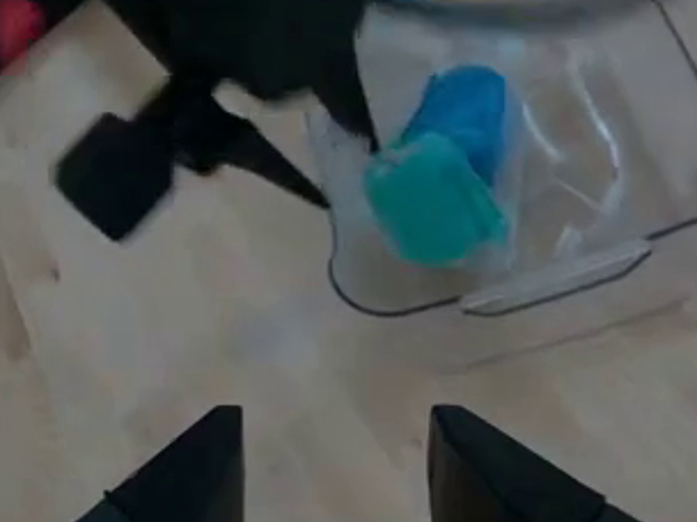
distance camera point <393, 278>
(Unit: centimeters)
Roughly 43.4 cm from the viewpoint.

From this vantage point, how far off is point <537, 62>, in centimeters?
That's 46.7 cm.

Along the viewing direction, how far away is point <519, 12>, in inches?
Depth: 19.2 in.

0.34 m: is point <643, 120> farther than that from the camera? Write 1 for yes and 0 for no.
1

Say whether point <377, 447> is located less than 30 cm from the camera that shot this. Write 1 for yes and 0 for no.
0

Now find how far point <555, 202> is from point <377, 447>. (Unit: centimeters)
Straight line: 16.4 cm.

